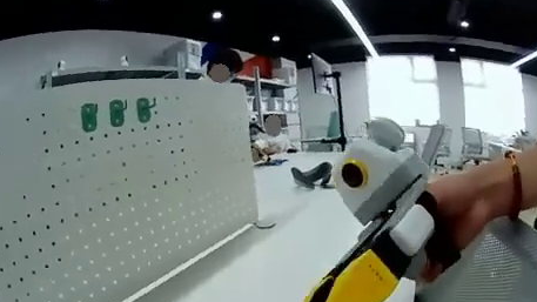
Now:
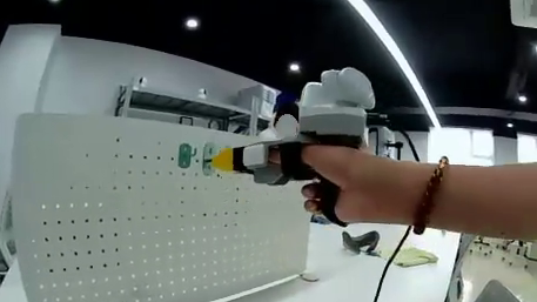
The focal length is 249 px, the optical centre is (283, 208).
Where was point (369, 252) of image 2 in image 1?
[324, 185]
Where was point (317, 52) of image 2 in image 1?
out of view
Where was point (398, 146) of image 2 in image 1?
[336, 75]
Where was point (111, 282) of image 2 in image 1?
[58, 283]
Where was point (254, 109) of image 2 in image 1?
[180, 65]
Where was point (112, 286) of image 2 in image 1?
[61, 287]
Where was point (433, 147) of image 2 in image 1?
[372, 75]
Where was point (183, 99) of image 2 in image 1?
[105, 71]
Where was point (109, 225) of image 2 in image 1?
[40, 217]
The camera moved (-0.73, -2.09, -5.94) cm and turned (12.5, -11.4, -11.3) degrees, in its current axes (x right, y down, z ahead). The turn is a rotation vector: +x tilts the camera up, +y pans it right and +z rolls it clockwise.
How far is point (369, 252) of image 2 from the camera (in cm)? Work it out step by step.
Same point in image 1: (324, 185)
Lens distortion: small
Without the rotation = (324, 185) rotated by (-12.5, 11.4, 11.3) degrees = (376, 254)
Parallax in x = 376 − 369 = 7 px, too small to triangulate
Depth by eye ≈ 102.3 cm
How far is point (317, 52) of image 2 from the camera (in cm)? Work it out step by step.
Same point in image 1: out of view, so can't triangulate
Depth by eye ≈ 312.0 cm
